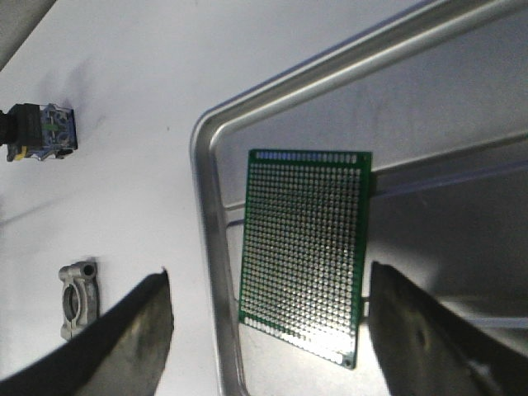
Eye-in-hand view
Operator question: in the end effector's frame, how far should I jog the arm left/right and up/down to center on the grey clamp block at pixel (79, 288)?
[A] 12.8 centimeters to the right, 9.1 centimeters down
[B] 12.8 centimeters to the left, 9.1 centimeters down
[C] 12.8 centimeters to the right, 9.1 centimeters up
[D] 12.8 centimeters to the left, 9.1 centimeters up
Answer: B
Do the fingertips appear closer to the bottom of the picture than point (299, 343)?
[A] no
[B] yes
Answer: A
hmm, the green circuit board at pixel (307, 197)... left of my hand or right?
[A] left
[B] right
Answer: B
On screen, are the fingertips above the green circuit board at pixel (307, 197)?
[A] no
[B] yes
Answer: A
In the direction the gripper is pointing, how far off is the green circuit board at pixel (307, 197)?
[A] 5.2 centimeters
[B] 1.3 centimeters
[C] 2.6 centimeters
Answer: A
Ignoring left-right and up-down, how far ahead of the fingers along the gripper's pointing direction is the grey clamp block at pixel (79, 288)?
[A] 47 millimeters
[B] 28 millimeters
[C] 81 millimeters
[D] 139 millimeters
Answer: D
